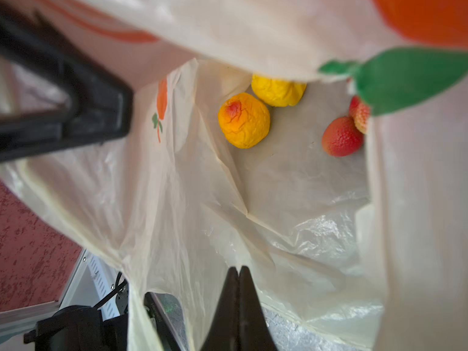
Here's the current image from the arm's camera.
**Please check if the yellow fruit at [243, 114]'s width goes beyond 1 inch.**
yes

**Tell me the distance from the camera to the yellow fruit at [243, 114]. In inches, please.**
8.8 inches

